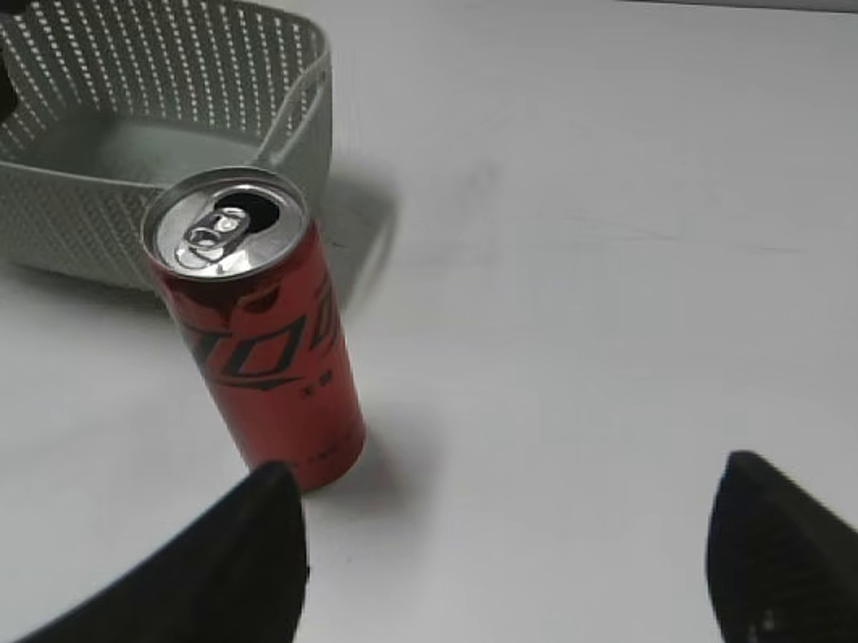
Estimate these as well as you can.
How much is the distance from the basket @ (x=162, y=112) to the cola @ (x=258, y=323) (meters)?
Around 0.302 m, point to point.
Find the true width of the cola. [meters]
I'd say 0.053 m.
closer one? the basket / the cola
The cola sits closer.
